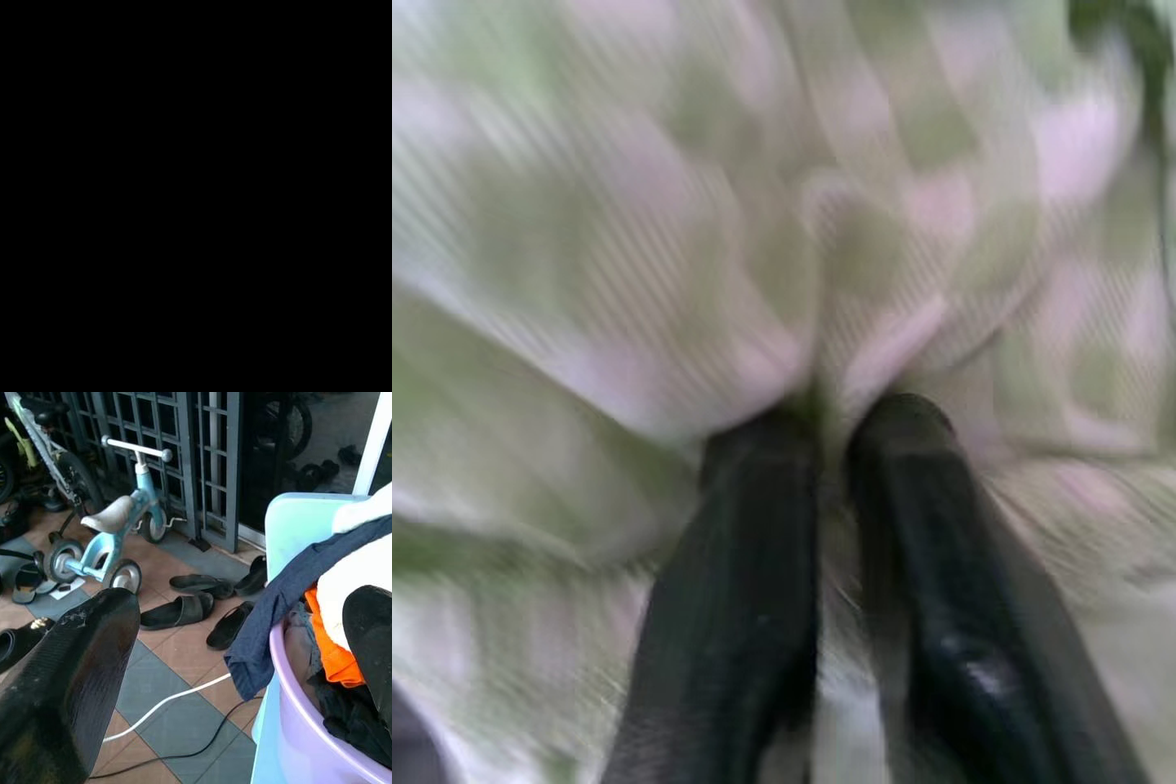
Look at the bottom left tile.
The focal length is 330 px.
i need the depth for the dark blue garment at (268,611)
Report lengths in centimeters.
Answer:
Roughly 33.6 cm.
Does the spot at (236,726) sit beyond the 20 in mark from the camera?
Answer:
Yes.
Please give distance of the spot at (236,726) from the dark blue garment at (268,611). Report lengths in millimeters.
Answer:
Approximately 634 mm.
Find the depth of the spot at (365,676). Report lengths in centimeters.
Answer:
Maybe 8.8 cm.
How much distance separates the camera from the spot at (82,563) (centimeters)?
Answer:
About 123.3 cm.
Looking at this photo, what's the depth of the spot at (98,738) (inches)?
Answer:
It's about 3.0 in away.
